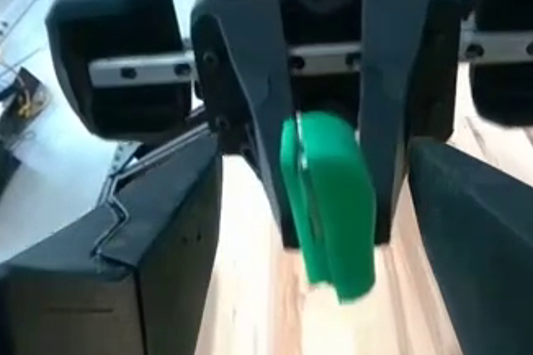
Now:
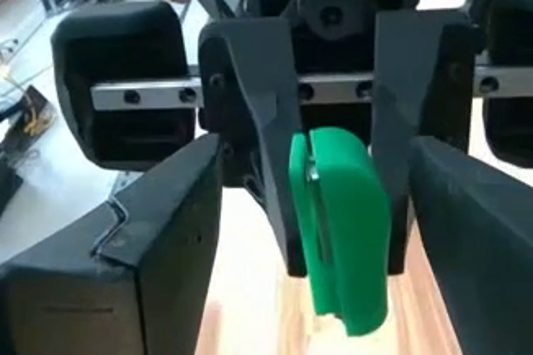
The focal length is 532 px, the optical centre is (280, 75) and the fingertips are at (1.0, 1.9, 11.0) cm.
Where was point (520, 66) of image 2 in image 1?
[505, 31]
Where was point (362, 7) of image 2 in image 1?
out of view
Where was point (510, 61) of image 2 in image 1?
[495, 27]
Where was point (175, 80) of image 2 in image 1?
[170, 55]
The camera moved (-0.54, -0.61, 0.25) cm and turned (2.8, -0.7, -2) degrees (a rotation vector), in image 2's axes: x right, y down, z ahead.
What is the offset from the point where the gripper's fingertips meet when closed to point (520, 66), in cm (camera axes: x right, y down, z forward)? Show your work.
Same point in image 1: (505, 31)
Lens distortion: small
With the camera's turn undone = (505, 31) rotated by (-2.8, 0.7, 2) degrees = (513, 65)
Shift in x = 513 - 520 = -7 px, too small to triangulate
Depth by eye ≈ 17.5 cm
Right of the camera = (x - centre x) · depth / focal length = (520 - 280) · 17.5 / 532 = 7.9 cm
Down from the camera = (y - centre y) · depth / focal length = (66 - 75) · 17.5 / 532 = -0.3 cm
From the fingertips = (right, down, depth) - fingertips = (7.9, -0.3, 17.5) - (1.0, 1.9, 11.0) = (6.9, -2.2, 6.5) cm
Would closing now pinch that exact spot? no
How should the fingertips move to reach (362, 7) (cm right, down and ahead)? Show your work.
Same point in image 1: out of view, so can't triangulate
Depth by eye ≈ 18.2 cm
Right of the camera = (x - centre x) · depth / focal length = (362 - 280) · 18.2 / 532 = 2.8 cm
Down from the camera = (y - centre y) · depth / focal length = (7 - 75) · 18.2 / 532 = -2.3 cm
From the fingertips = (right, down, depth) - fingertips = (2.8, -2.3, 18.2) - (1.0, 1.9, 11.0) = (1.8, -4.2, 7.2) cm
Would closing now pinch that exact spot? no
